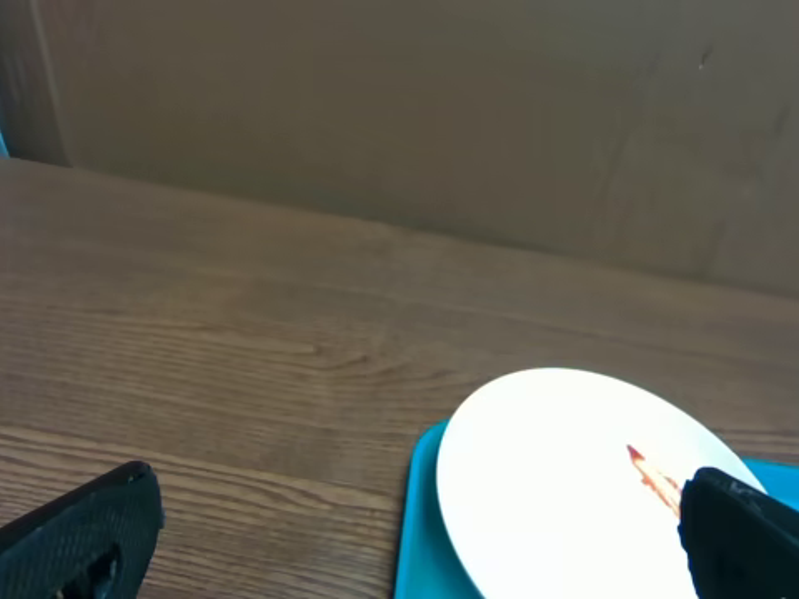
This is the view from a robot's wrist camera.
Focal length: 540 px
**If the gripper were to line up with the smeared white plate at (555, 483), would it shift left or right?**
right

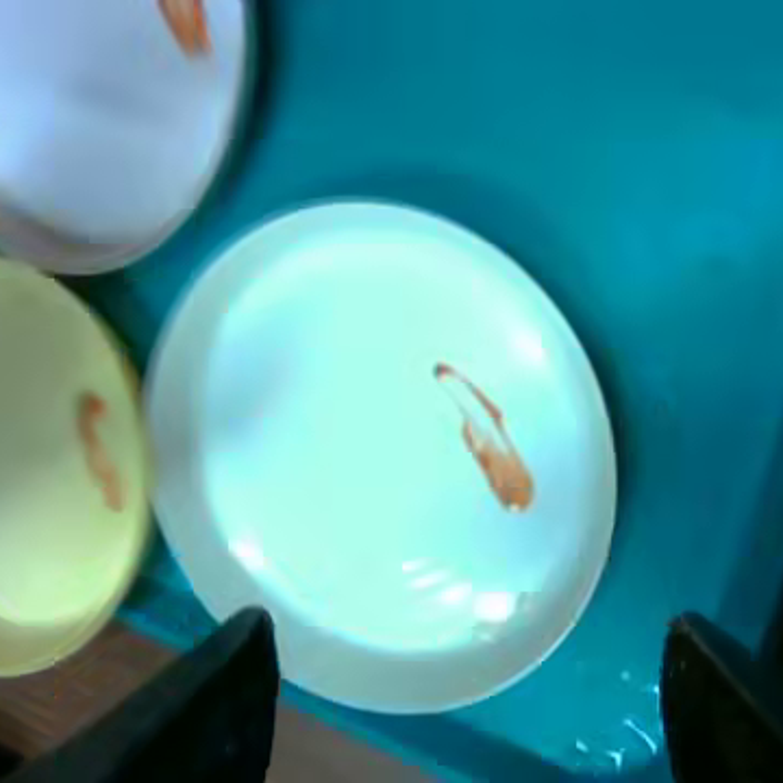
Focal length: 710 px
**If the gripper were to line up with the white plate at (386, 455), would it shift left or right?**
left

